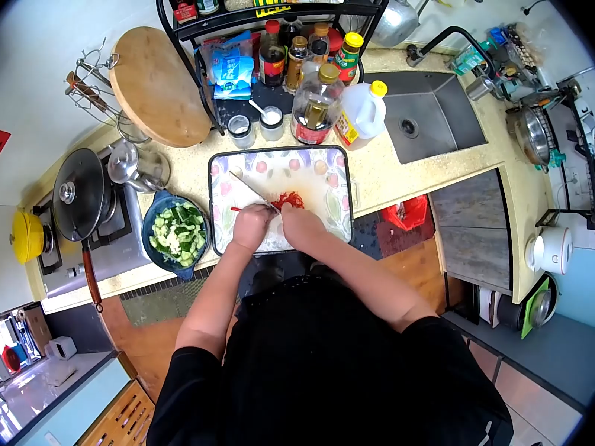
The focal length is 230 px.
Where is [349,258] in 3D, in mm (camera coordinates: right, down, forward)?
(99, 66, 419)

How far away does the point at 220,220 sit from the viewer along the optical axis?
1.972ft

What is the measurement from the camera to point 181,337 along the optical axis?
327mm

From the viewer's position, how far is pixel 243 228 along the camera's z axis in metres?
0.522

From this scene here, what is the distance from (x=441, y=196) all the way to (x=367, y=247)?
674mm

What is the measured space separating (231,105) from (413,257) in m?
1.560

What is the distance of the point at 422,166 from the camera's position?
67.4 cm

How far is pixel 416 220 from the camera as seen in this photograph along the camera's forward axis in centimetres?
128.6

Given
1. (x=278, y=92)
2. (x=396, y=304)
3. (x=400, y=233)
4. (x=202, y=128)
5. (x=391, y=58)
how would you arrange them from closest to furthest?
(x=396, y=304), (x=202, y=128), (x=278, y=92), (x=391, y=58), (x=400, y=233)

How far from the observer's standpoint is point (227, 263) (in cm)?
47.3

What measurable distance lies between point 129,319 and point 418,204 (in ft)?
7.372

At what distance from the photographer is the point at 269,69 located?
0.496 metres

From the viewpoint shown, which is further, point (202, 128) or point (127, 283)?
point (127, 283)

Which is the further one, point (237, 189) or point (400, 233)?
point (400, 233)

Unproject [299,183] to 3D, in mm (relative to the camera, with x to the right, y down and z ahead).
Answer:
(6, -108, 621)

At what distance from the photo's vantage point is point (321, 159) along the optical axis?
24.66 inches

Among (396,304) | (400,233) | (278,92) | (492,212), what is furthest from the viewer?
(400,233)

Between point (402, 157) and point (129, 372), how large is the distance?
93.07 inches

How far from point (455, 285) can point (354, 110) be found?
166.8cm

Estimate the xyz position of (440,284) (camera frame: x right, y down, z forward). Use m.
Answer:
(1.231, 0.514, 1.634)

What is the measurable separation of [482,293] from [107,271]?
2109mm

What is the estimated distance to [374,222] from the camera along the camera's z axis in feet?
4.927

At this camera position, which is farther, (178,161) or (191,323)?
(178,161)
